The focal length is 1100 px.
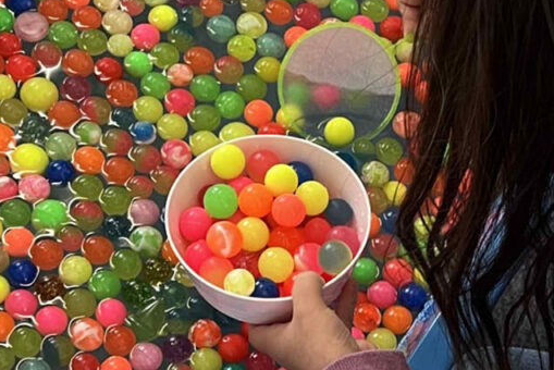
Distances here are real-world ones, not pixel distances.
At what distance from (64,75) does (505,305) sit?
0.44 metres

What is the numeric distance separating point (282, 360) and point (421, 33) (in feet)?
1.04

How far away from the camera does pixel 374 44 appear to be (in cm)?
100

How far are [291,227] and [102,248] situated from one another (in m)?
0.16

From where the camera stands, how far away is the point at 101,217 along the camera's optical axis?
36.6 inches

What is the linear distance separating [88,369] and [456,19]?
47cm

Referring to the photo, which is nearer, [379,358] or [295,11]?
[379,358]

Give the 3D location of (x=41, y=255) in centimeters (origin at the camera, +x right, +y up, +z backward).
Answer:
(-19, -6, -90)

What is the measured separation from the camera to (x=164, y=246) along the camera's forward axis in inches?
36.2

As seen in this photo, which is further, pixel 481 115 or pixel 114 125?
pixel 114 125

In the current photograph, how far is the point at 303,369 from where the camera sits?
789mm

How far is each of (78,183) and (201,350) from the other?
0.59 feet

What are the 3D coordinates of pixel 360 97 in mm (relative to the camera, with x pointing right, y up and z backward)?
(75, 79, -994)

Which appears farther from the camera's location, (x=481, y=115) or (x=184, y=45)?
(x=184, y=45)

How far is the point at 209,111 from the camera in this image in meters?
0.98

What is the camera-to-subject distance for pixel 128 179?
0.95 meters

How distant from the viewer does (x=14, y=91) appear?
96cm

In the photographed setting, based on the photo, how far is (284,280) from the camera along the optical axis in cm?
86

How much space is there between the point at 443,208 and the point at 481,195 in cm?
6

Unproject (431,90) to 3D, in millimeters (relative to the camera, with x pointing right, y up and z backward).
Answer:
(80, 49, -579)

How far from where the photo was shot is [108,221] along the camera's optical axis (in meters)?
0.93

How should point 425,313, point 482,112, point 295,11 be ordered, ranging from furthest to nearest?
1. point 295,11
2. point 425,313
3. point 482,112

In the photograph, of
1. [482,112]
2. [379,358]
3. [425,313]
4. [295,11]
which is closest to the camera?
[482,112]
